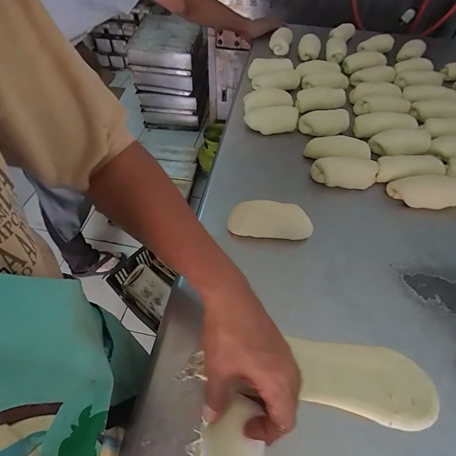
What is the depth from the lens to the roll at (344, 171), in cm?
53.7
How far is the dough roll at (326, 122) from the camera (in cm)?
62.4
